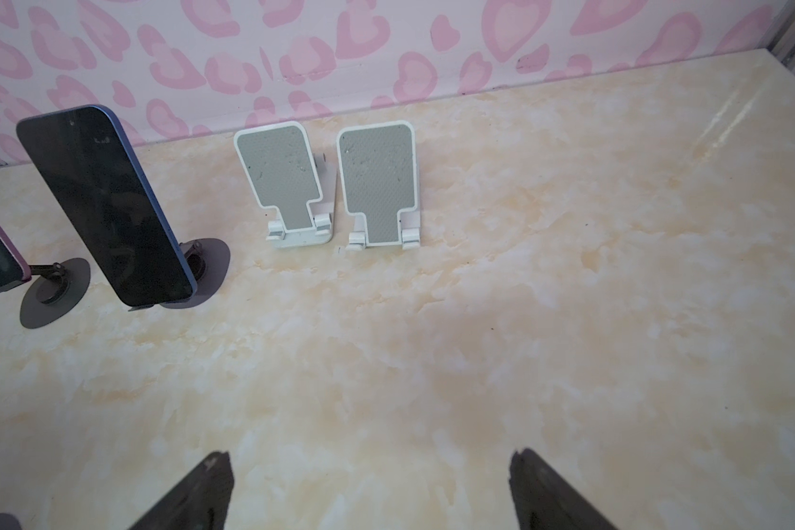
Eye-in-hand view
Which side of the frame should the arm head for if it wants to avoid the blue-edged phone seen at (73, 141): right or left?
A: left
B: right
B
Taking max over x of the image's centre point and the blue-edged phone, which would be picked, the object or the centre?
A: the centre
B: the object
A
